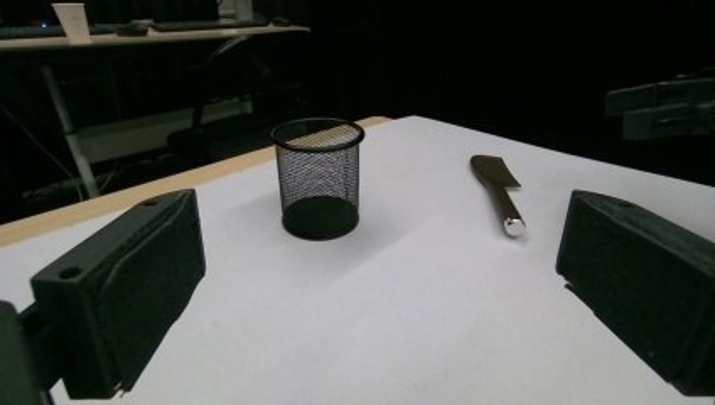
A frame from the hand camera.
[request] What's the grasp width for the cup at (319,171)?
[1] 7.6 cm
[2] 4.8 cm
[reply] [1] 7.6 cm
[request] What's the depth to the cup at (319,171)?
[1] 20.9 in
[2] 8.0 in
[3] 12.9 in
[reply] [3] 12.9 in
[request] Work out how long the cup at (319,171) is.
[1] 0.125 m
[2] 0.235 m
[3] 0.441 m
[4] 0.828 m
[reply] [1] 0.125 m
